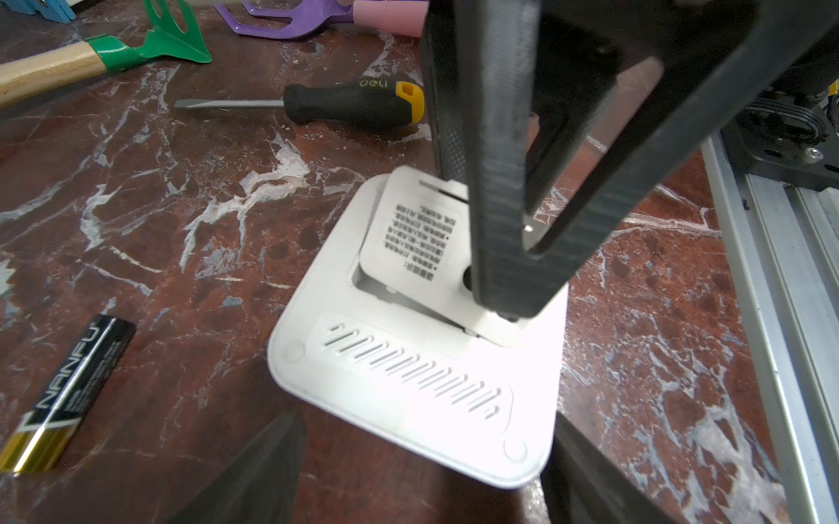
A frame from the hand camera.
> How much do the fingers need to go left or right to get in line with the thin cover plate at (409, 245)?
left: 0.003 meters
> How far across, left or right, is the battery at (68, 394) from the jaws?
left: 0.122 meters
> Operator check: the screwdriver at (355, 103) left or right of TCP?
left
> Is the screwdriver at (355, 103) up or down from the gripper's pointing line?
up
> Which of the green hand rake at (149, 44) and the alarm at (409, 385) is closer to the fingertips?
the alarm
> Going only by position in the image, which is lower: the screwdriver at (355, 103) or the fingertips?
the fingertips
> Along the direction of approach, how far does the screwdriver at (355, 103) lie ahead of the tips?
0.138 meters
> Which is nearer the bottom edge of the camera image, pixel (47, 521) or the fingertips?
pixel (47, 521)
